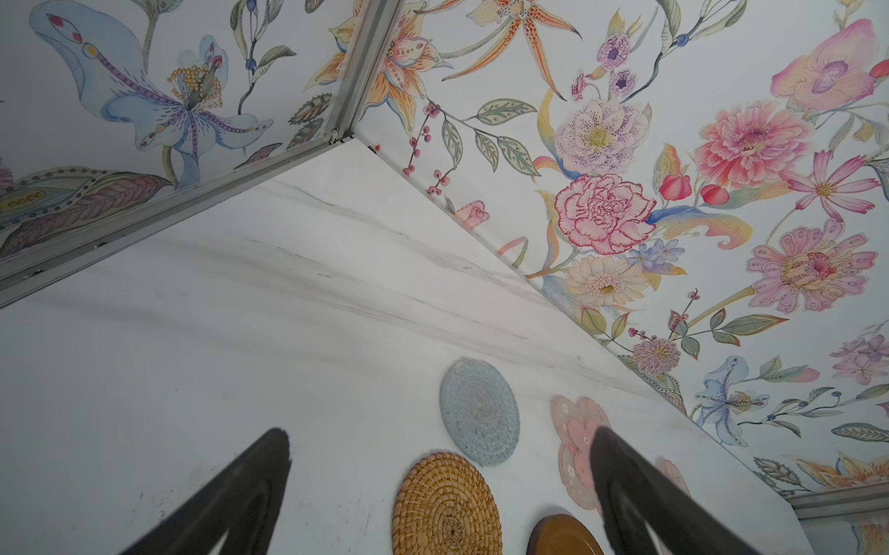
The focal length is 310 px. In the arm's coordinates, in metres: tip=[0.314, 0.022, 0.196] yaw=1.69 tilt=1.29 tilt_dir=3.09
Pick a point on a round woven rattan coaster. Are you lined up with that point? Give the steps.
Round woven rattan coaster: pixel (447, 505)
Where the gripper would land if lowered vertically: (289, 533)
Gap right in the image ~ 0.125 m
Gap up in the image ~ 0.023 m
Image right, in the arm's axes = (cos(yaw), sin(yaw)) = (cos(1.69), sin(1.69)) = (-0.119, 0.993)
Image up, in the arm's axes = (-sin(yaw), cos(yaw)) = (-0.993, -0.119)
Move = gap right * image right + gap up * image up = 0.125 * (-0.119, 0.993) + 0.023 * (-0.993, -0.119) = (-0.038, 0.121) m
Target = tip + move = (0.314, 0.022) + (-0.038, 0.121) = (0.276, 0.143) m
Distance to move = sqrt((-0.038)**2 + 0.121**2) = 0.127 m
Lined up (within 0.02 m)? 0.127 >= 0.02, so no
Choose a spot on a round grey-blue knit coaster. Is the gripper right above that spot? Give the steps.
Round grey-blue knit coaster: pixel (480, 410)
Where the gripper would land if lowered vertically: (289, 533)
Gap right in the image ~ 0.168 m
Gap up in the image ~ 0.109 m
Image right, in the arm's axes = (cos(yaw), sin(yaw)) = (cos(1.69), sin(1.69)) = (-0.119, 0.993)
Image up, in the arm's axes = (-sin(yaw), cos(yaw)) = (-0.993, -0.119)
Move = gap right * image right + gap up * image up = 0.168 * (-0.119, 0.993) + 0.109 * (-0.993, -0.119) = (-0.128, 0.154) m
Target = tip + move = (0.314, 0.022) + (-0.128, 0.154) = (0.186, 0.176) m
Distance to move = sqrt((-0.128)**2 + 0.154**2) = 0.200 m
Lined up (within 0.02 m)? 0.200 >= 0.02, so no
